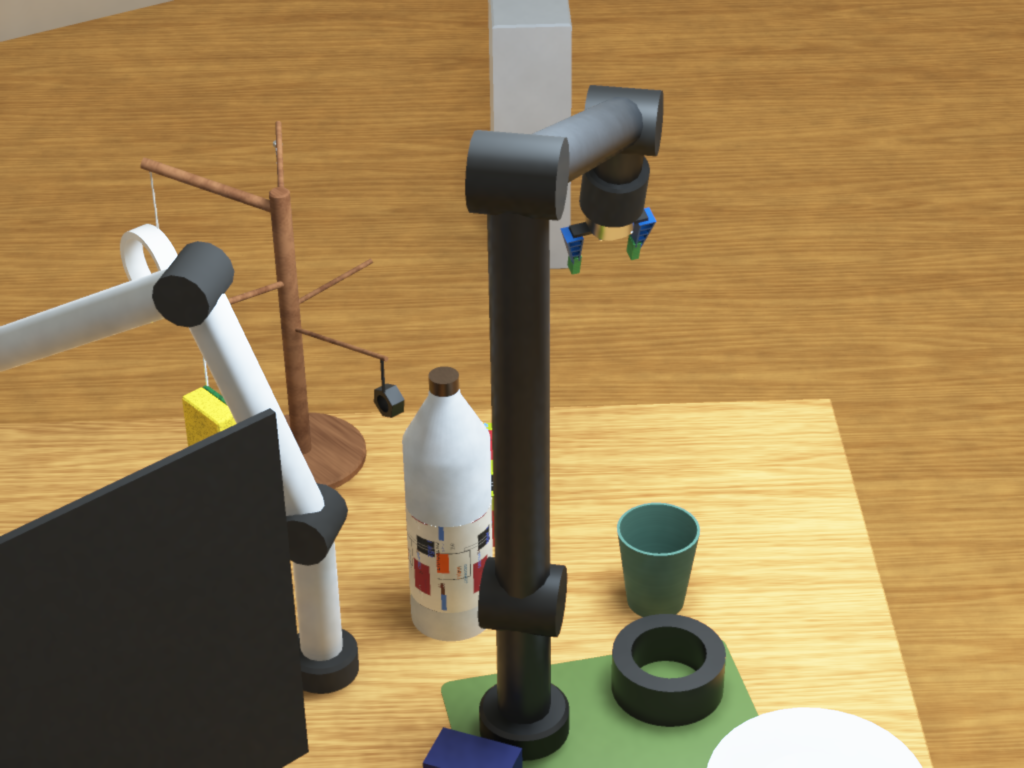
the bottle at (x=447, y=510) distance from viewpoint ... 204 centimetres
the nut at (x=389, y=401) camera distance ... 219 centimetres
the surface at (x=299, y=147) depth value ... 441 centimetres
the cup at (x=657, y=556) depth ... 210 centimetres
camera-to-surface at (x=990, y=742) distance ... 294 centimetres
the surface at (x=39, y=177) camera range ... 432 centimetres
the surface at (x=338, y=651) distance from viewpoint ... 207 centimetres
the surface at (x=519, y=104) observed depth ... 378 centimetres
